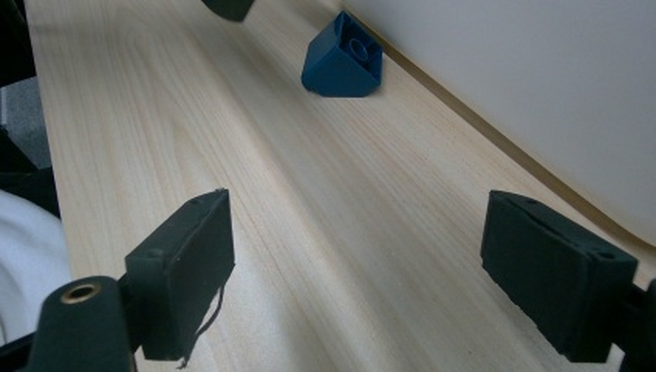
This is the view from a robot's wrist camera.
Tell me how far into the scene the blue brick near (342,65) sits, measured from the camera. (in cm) 17.3 centimeters.
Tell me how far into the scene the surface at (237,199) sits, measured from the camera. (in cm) 15.8 centimeters.
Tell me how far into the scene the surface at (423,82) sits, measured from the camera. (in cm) 18.3 centimeters.
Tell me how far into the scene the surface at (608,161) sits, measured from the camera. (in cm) 11.3 centimeters.
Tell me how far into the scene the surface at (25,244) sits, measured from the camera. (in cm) 18.7 centimeters.
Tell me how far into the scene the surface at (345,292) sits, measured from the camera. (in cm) 12.9 centimeters.
